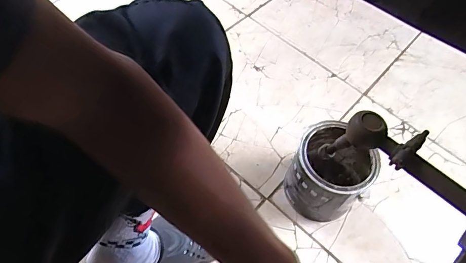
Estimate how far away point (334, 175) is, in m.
0.665
